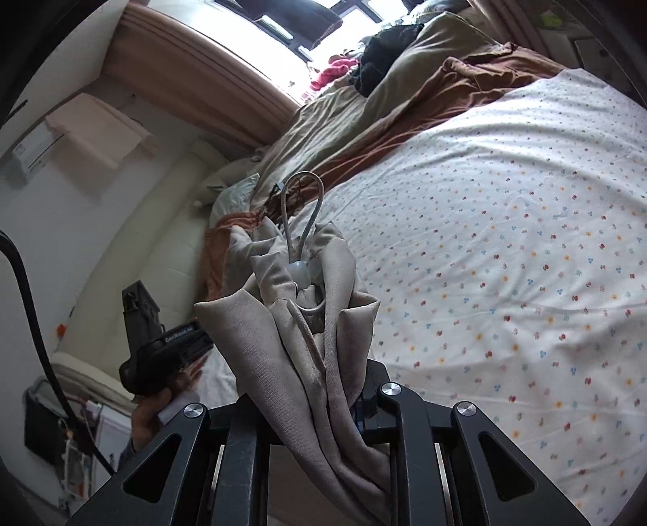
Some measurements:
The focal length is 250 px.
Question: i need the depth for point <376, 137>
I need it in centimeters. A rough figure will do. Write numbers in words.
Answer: sixty-five centimetres

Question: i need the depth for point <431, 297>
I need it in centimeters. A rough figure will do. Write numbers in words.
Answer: twenty-nine centimetres

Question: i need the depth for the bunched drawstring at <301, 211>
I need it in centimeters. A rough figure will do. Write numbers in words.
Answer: eighty centimetres

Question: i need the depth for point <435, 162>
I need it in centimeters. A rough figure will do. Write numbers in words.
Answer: forty-three centimetres

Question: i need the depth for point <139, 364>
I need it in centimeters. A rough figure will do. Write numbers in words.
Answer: twenty-one centimetres

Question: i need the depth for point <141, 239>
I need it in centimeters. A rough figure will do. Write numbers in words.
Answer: one hundred nine centimetres

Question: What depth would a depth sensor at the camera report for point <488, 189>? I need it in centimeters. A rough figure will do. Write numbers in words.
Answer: thirty centimetres

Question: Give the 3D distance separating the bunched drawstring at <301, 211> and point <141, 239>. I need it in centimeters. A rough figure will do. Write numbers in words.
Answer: ninety-eight centimetres

